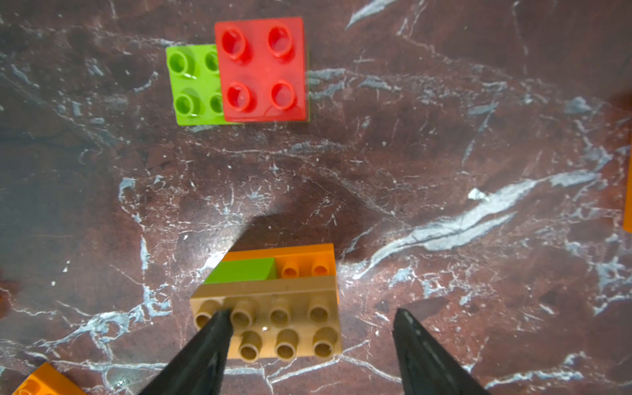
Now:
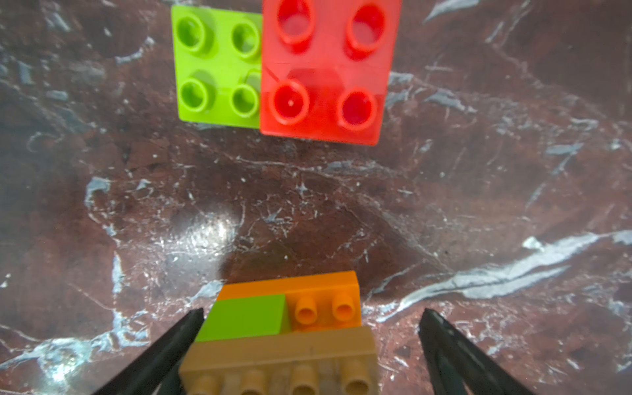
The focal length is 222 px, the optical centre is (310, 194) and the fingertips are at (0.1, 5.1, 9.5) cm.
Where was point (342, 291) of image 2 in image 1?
[320, 257]
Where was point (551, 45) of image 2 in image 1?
[450, 29]
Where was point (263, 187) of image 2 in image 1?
[245, 171]
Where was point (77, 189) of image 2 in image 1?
[113, 188]
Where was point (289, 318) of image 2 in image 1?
[276, 275]
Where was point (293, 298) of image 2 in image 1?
[280, 262]
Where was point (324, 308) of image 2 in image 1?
[304, 269]
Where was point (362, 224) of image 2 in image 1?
[326, 192]
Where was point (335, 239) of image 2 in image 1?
[307, 207]
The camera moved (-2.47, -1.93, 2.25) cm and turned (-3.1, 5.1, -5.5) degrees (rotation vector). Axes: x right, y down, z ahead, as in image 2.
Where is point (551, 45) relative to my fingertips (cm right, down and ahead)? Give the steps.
Same point in image 1: (450, 29)
Lens distortion: small
With the camera's turn undone = (450, 29) rotated by (3.1, -5.1, 5.5) degrees = (444, 33)
Shift in x = 444 - 551 = -107 px
Pixels from centre = 444 - 310 = 134 px
Depth = (focal length * move right - pixels from centre * move ahead) / shift = (222 * (-2.47) - 134 * 2.25) / (-107) = (-548.34 - 301.5) / (-107) = -849.84 / (-107) = 7.9 cm
Right of the camera: about 8.6 cm
Down from the camera: about -5.0 cm
From the fingertips = (right, down, depth) - fingertips = (8.6, -5.0, 7.9) - (0.1, 5.1, 9.5) = (8.5, -10.1, -1.6) cm
Between the fingers? no
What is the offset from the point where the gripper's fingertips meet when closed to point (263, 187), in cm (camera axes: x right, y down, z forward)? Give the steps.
Same point in image 1: (245, 171)
Lens distortion: small
With the camera's turn undone = (245, 171) rotated by (3.1, -5.1, 5.5) degrees = (226, 151)
Shift in x = 226 - 263 = -37 px
Pixels from centre = 226 - 310 = -84 px
Depth = (focal length * move right - pixels from centre * move ahead) / shift = (222 * (-2.47) - (-84) * 2.25) / (-37) = (-548.34 - (-189)) / (-37) = -359.34 / (-37) = 9.7 cm
Right of the camera = (x - centre x) * depth / focal length = (263 - 310) * 9.7 / 222 = -2.1 cm
Down from the camera = (y - centre y) * depth / focal length = (187 - 194) * 9.7 / 222 = -0.3 cm
From the fingertips = (right, down, depth) - fingertips = (-2.1, -0.3, 9.7) - (0.1, 5.1, 9.5) = (-2.2, -5.4, 0.2) cm
Between the fingers? no
